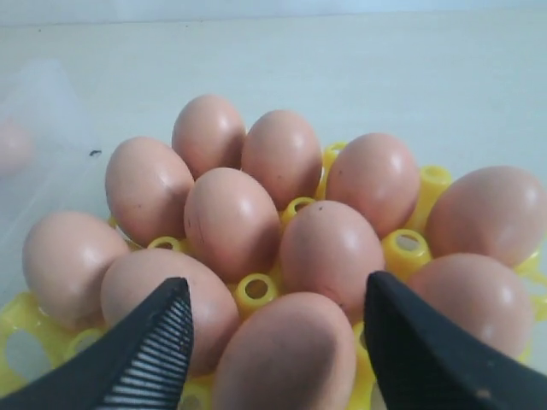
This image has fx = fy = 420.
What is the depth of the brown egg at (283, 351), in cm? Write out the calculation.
Physical span ≈ 4.2 cm
Opposite edges: (225, 351), (354, 351)
Span in pixels = 354 − 225 = 129 px
Distance = focal length × physical span ÷ span in pixels = 420 × 4.2 ÷ 129 = 13.7 cm
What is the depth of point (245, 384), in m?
0.127
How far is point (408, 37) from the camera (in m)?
0.397
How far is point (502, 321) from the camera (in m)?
0.132
